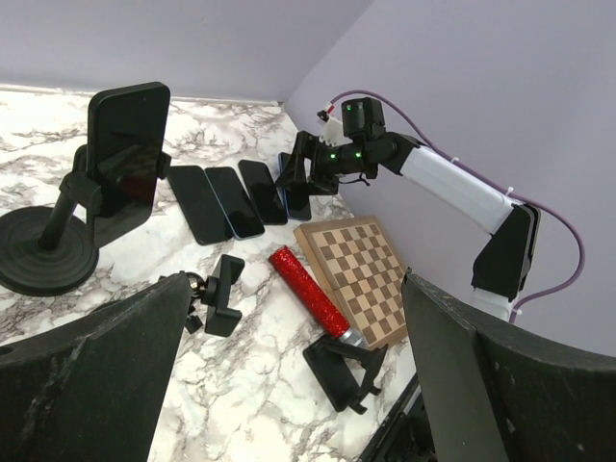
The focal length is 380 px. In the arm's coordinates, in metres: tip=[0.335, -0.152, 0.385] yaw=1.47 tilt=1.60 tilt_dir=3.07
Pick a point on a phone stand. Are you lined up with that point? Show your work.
Phone stand: pixel (48, 250)
Spot straight below the gripper: (64, 454)
Gap right in the picture ≈ -0.100 m
Gap up in the picture ≈ 0.187 m
Picture right, in the arm's axes = (cos(yaw), sin(yaw)) = (cos(1.47), sin(1.47)) = (0.101, 0.995)
Picture up, in the arm's axes = (-sin(yaw), cos(yaw)) = (-0.995, 0.101)
Move = gap right × picture right + gap up × picture up = -0.100 × (0.101, 0.995) + 0.187 × (-0.995, 0.101) = (-0.196, -0.081) m
Goal = tip + move = (0.335, -0.152) + (-0.196, -0.081) = (0.139, -0.233) m
Length of the move = √((-0.196)² + (-0.081)²) = 0.212 m
Lined up (within 0.02 m)? 0.212 ≥ 0.02, so no
